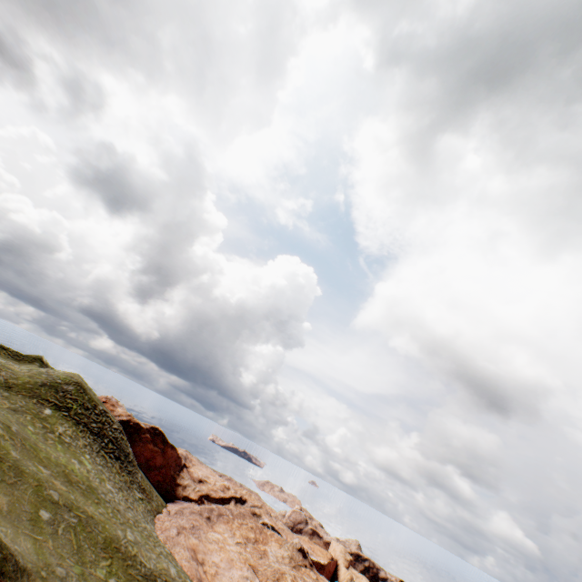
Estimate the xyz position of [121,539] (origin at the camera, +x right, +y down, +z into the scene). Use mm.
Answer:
(-13386, 19631, 22969)

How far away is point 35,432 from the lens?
94.8 ft

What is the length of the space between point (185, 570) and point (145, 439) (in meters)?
30.1

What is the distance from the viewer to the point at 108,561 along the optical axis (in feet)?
65.1

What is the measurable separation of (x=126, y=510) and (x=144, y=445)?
24846 millimetres

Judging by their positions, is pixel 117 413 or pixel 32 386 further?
pixel 117 413

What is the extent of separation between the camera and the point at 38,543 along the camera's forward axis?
51.6 feet

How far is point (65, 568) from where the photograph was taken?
15.6 meters

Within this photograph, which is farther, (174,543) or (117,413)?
(117,413)

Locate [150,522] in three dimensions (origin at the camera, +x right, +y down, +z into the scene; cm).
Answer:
(-1658, 2731, 3434)

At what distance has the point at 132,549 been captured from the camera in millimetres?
23125

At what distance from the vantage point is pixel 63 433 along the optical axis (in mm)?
33594

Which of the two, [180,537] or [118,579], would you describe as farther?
[180,537]

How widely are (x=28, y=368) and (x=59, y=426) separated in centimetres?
1477

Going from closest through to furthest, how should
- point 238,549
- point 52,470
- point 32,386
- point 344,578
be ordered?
point 52,470
point 32,386
point 238,549
point 344,578

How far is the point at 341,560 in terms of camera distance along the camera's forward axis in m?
71.1

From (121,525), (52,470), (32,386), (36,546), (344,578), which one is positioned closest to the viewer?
(36,546)

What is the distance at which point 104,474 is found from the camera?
1314 inches

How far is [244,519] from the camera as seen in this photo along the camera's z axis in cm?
5419

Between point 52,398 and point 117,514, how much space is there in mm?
18123

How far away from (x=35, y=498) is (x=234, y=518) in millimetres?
43697

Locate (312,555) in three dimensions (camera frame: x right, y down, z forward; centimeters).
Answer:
(480, 5929, 6531)

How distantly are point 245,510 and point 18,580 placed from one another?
59877mm
